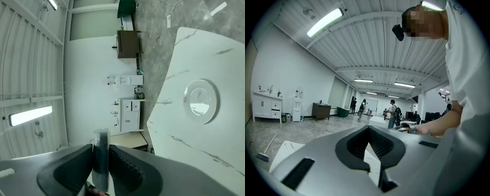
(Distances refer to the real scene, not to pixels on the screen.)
The distance of the spot at pixel (x=32, y=91) from the spot at pixel (x=77, y=66) is about 185 cm.
Looking at the spot at pixel (x=32, y=91) and the spot at pixel (x=77, y=66), the camera sits closer to the spot at pixel (x=32, y=91).
Of the spot at pixel (x=47, y=53) and the spot at pixel (x=129, y=25), nearest the camera position is the spot at pixel (x=47, y=53).
